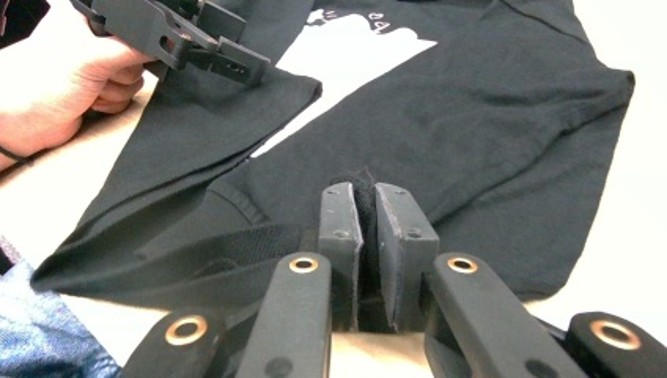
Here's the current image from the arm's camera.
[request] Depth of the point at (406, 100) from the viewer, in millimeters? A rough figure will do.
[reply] about 222mm
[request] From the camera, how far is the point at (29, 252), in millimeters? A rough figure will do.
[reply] about 181mm
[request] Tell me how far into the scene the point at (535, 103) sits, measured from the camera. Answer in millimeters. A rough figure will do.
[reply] about 206mm
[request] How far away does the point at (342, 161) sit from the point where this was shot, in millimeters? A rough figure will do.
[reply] about 196mm
